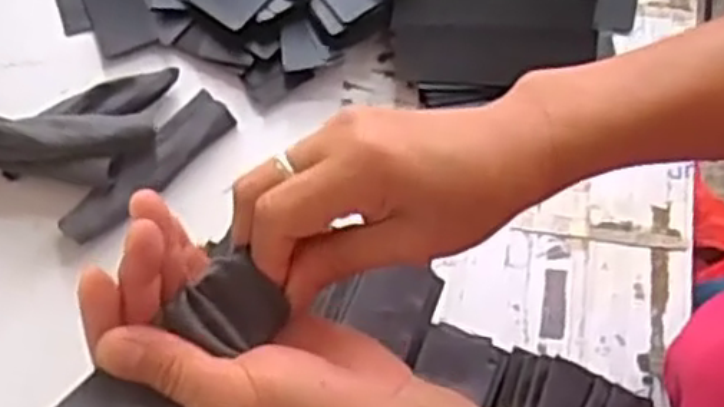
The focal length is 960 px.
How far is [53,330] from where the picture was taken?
0.683m

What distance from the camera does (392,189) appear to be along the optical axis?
1.204ft

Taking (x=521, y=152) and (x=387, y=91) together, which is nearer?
(x=521, y=152)

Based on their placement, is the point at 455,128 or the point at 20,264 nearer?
the point at 455,128

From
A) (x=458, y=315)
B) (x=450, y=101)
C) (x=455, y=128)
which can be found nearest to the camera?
(x=455, y=128)

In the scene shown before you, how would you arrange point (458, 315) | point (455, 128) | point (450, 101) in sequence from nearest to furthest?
1. point (455, 128)
2. point (458, 315)
3. point (450, 101)

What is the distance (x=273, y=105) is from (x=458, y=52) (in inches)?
5.76

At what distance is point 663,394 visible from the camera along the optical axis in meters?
0.656

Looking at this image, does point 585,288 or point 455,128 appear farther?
point 585,288

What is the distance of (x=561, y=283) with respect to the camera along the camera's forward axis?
69.6 centimetres

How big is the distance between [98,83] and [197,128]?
0.093 meters

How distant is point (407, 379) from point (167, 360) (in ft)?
0.314

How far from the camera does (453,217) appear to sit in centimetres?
38.6

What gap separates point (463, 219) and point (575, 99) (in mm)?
67

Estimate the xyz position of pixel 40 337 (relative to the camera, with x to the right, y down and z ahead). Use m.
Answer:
(-0.231, 0.096, 0.679)

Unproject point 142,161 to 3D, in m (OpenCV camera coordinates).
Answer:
(-0.164, -0.032, 0.712)

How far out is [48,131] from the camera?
689 mm

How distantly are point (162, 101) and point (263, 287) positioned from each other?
0.383 meters

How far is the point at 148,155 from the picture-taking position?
71.2 cm

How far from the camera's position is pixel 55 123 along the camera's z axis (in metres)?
0.691

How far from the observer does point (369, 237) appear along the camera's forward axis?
15.02 inches

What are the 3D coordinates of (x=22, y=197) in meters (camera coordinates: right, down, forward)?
(-0.256, -0.005, 0.714)

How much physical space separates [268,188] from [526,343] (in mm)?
355
